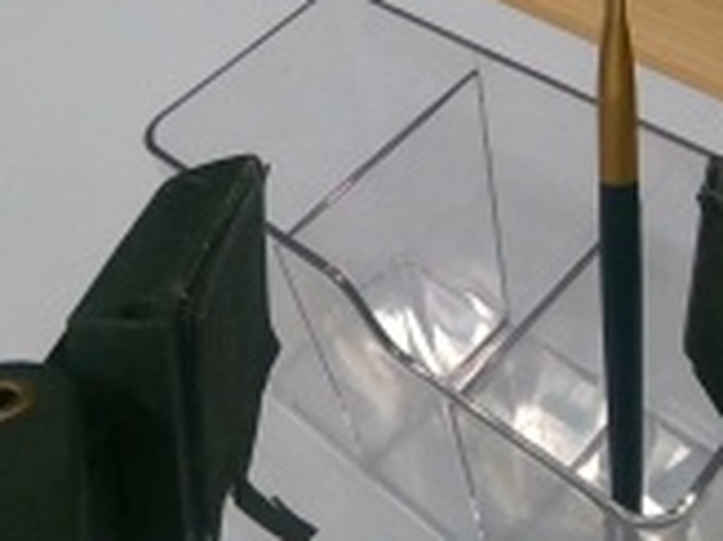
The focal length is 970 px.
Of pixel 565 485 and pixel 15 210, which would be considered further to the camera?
pixel 15 210

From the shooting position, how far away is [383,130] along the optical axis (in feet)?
0.779

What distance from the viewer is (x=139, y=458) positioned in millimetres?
78

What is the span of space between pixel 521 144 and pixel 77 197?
0.191 m

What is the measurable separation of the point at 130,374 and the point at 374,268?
0.454 ft

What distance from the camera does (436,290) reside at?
238mm

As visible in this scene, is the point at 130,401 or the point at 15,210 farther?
the point at 15,210

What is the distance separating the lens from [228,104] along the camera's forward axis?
214 millimetres

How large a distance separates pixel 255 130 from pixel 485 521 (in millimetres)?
100

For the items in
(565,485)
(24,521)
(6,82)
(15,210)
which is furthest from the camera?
(6,82)

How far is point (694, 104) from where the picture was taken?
31.8 centimetres

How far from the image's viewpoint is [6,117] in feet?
1.242

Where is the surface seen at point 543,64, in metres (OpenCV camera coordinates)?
(0.066, -0.075, 0.343)

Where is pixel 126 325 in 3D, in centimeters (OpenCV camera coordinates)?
(-1.7, 0.4, 7.4)

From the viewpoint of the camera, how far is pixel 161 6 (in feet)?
1.329

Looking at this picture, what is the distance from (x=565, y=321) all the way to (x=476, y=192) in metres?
0.046

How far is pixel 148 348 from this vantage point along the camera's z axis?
0.242ft

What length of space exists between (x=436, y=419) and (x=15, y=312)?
18.4 centimetres

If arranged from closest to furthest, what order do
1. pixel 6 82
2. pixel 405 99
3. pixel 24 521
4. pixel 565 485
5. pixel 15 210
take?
pixel 24 521
pixel 565 485
pixel 405 99
pixel 15 210
pixel 6 82

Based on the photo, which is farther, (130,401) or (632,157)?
(632,157)

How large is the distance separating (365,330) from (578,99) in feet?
0.200

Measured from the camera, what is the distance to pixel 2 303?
0.320m

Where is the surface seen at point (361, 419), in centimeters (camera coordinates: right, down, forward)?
(0.0, 3.4, 22.8)
